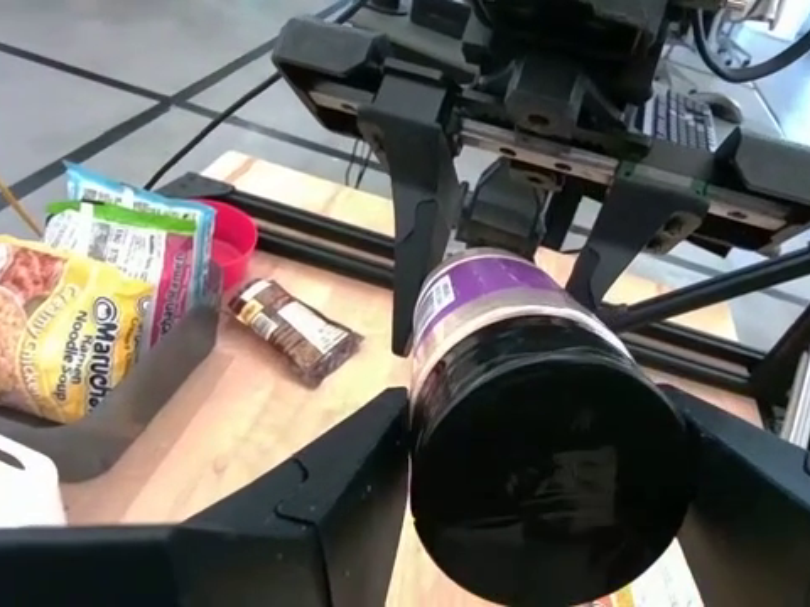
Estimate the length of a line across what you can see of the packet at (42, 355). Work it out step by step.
Real size ~ 12.3 cm
Edges: (28, 412), (68, 254)
Size in the image = sqrt((68 - 28)**2 + (412 - 254)**2) = 163 px
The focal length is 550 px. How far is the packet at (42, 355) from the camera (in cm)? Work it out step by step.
Depth = focal length * real size / size in the image = 550 * 12.3 / 163 = 41.5 cm
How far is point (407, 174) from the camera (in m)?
0.18
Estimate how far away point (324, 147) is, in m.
2.48
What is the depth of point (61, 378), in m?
0.39
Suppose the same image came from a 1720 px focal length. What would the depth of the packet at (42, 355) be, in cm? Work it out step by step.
Depth = focal length * real size / size in the image = 1720 * 12.3 / 163 = 129.8 cm
